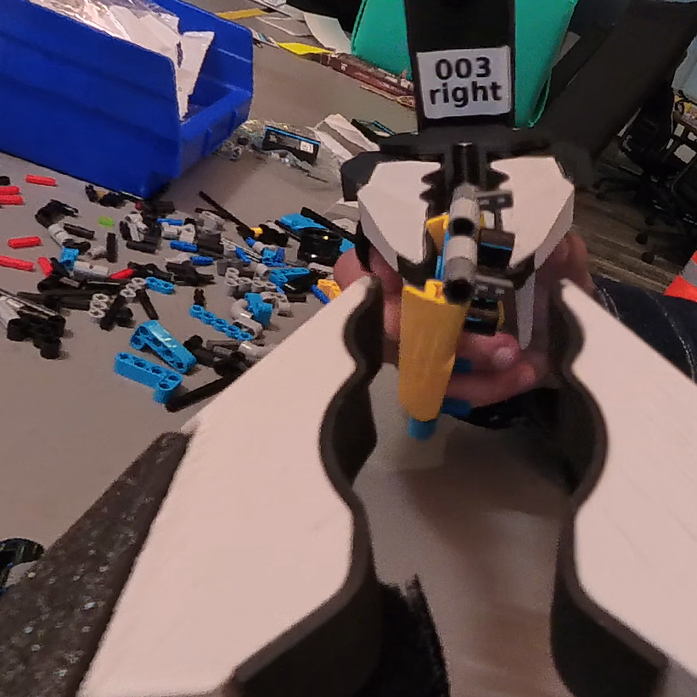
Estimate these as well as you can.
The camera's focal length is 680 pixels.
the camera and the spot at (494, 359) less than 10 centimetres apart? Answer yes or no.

no

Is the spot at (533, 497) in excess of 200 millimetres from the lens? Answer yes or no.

yes

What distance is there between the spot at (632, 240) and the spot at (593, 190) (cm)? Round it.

73 centimetres

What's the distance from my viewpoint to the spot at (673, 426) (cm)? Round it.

9 centimetres

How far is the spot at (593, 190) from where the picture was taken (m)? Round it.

4.41 metres

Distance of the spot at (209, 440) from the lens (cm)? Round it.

10 centimetres

